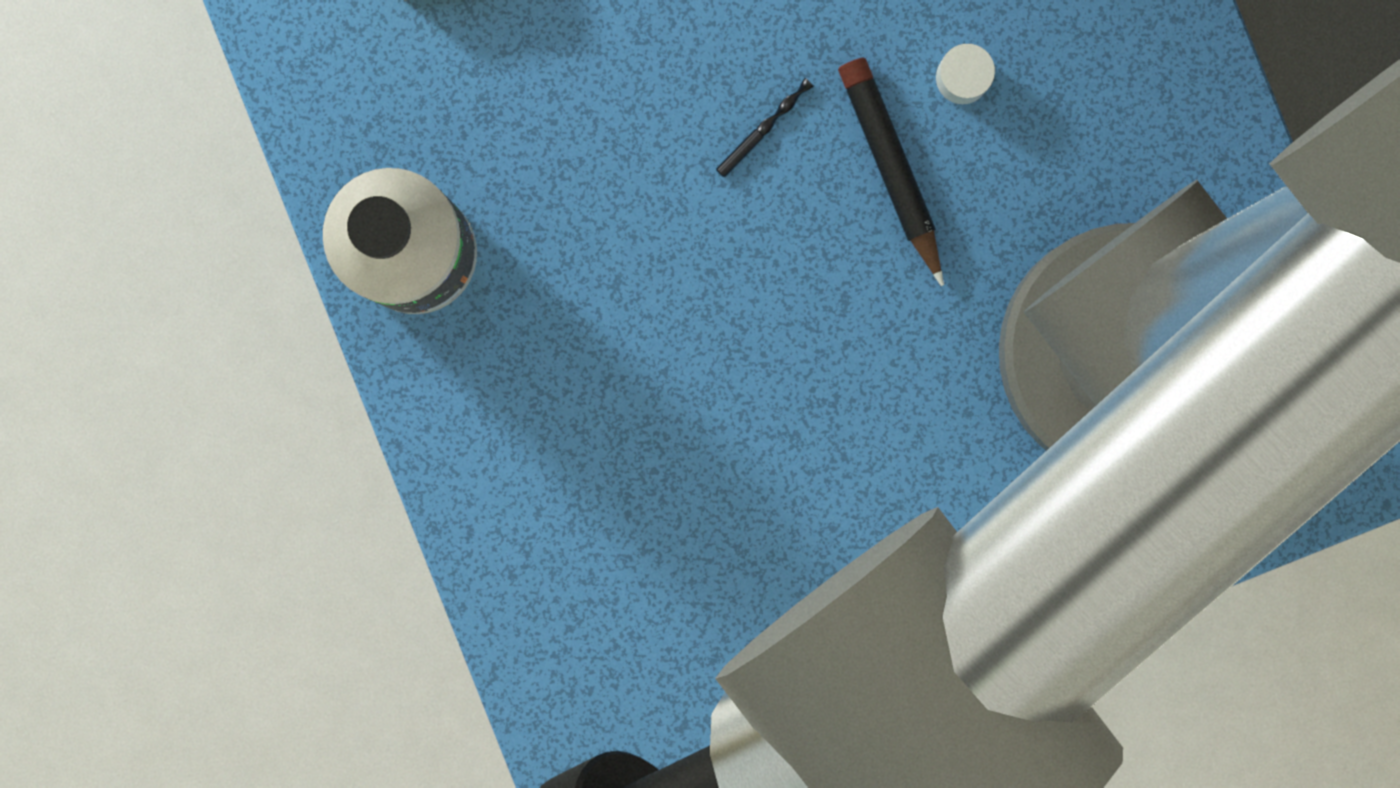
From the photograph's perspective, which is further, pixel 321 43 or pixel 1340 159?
pixel 321 43

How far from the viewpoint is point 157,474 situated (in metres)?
2.304

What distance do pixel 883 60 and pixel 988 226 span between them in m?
0.108

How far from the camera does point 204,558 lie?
7.553ft

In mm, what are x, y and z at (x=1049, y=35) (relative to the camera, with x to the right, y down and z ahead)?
(193, -198, 1431)

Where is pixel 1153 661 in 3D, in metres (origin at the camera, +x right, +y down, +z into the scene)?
(0.402, 0.237, 2.299)

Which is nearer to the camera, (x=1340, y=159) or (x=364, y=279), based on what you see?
(x=1340, y=159)

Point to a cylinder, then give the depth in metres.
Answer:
(965,74), 1.405 metres

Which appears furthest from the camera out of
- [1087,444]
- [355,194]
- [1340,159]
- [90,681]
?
[90,681]

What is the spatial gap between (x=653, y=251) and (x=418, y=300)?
154 millimetres

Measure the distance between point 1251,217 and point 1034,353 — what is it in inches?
13.77

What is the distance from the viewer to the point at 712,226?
142.9 centimetres

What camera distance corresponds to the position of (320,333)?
2.306m

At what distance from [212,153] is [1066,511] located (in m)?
1.528

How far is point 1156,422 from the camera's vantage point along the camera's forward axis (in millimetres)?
901

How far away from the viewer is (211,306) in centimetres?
230.7

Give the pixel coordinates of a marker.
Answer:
(891,161)

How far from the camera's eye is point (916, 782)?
36.38 inches

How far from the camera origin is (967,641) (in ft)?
3.035
